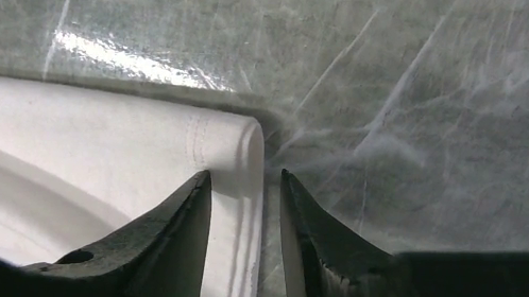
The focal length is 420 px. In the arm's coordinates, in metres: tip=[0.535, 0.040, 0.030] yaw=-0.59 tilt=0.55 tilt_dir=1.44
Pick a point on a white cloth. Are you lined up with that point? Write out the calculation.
White cloth: at (30, 169)
Going straight down, the gripper lands at: (244, 180)
Offset right in the image ≈ -0.101 m
Offset up in the image ≈ -0.012 m (measured in the arm's xy plane; from this camera angle, the point appears above the landing spot)
Image right, in the arm's axes = (cos(yaw), sin(yaw)) = (cos(-0.59), sin(-0.59)) = (0.831, -0.556)
Image up, in the arm's axes = (-sin(yaw), cos(yaw)) = (0.556, 0.831)
Move = offset right * image right + offset up * image up = -0.101 * (0.831, -0.556) + (-0.012) * (0.556, 0.831) = (-0.091, 0.046) m
Target = tip + move = (0.535, 0.040) + (-0.091, 0.046) = (0.444, 0.086) m
Distance to move = sqrt((-0.091)^2 + 0.046^2) = 0.102 m
Lined up (within 0.02 m)? 0.102 >= 0.02, so no
